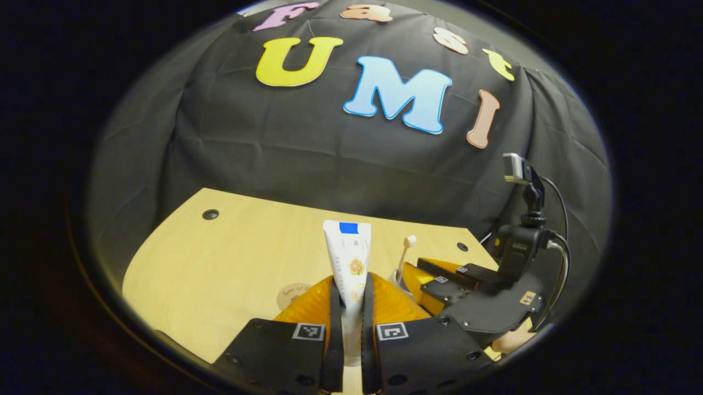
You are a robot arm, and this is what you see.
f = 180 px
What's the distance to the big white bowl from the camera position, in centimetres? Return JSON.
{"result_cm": null}
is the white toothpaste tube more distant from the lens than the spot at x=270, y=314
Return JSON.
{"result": false}
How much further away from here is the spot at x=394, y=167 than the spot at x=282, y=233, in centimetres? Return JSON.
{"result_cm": 26.7}
